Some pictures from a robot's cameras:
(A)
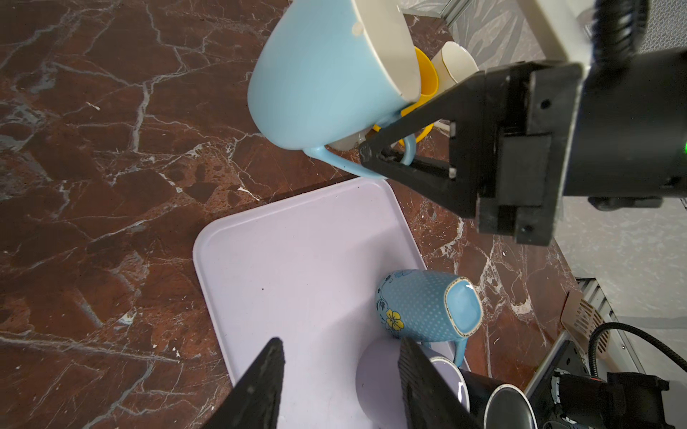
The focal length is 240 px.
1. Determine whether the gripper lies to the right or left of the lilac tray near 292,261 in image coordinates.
Right.
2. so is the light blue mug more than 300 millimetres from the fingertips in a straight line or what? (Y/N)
N.
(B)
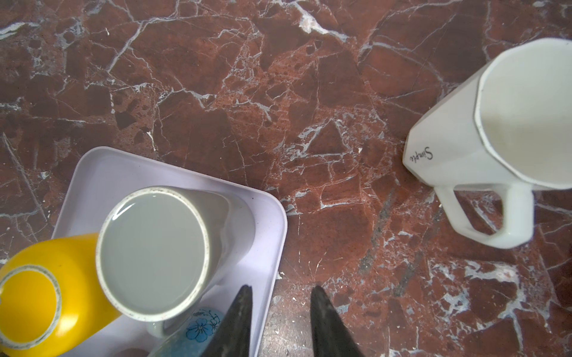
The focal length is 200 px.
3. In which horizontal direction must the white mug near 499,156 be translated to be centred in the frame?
Left.
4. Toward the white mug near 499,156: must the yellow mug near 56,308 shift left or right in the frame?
Right.
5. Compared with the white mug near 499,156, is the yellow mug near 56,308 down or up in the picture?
Down.
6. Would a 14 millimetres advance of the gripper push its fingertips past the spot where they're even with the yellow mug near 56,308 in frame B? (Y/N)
N.
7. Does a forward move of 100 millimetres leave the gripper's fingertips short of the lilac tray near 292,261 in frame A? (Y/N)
Y.
